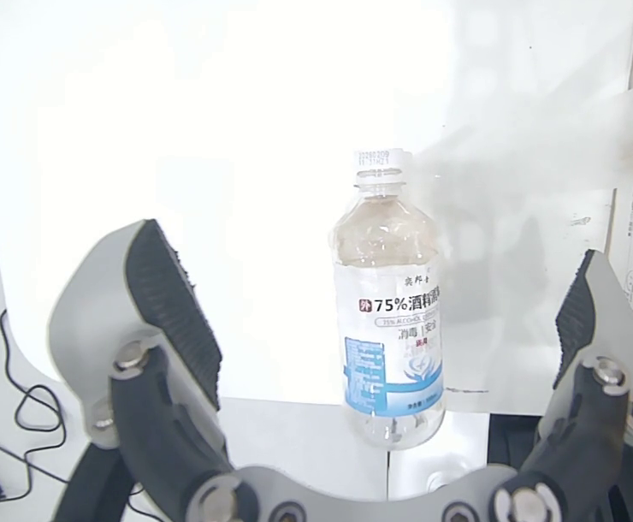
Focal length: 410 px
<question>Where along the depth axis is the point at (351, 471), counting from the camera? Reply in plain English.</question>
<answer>The camera is separated from the point at (351, 471) by 104.7 centimetres.</answer>
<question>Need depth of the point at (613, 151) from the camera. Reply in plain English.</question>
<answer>Relative to the camera, the point at (613, 151) sits at a depth of 23.3 centimetres.</answer>
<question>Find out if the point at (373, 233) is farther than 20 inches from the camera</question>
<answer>no</answer>
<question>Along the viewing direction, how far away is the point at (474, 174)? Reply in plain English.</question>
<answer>The distance between the lens and the point at (474, 174) is 25.7 centimetres.</answer>
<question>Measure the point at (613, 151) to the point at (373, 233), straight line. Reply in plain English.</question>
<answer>The actual distance between the point at (613, 151) and the point at (373, 233) is close to 17.2 centimetres.</answer>
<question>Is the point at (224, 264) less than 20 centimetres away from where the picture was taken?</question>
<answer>no</answer>
